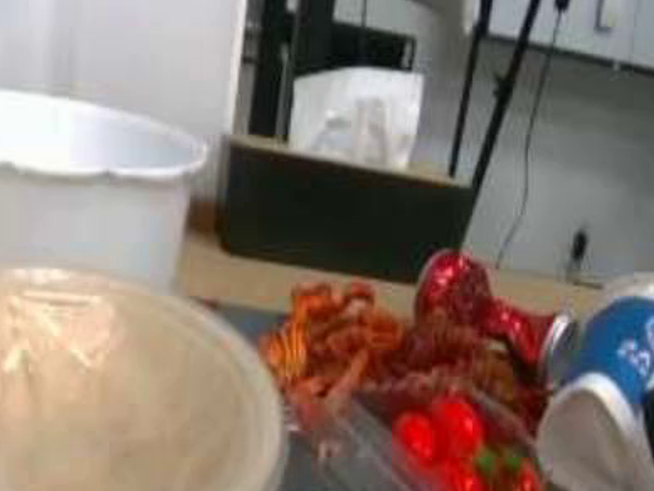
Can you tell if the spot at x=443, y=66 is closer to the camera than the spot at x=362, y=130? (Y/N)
N
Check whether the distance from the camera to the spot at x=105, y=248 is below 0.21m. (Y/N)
N
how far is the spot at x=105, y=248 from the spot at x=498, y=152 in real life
2.737m
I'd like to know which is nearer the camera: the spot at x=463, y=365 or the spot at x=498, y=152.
The spot at x=463, y=365
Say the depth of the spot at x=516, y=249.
3.197m
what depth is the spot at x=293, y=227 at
0.748m
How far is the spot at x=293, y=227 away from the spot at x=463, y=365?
0.258m
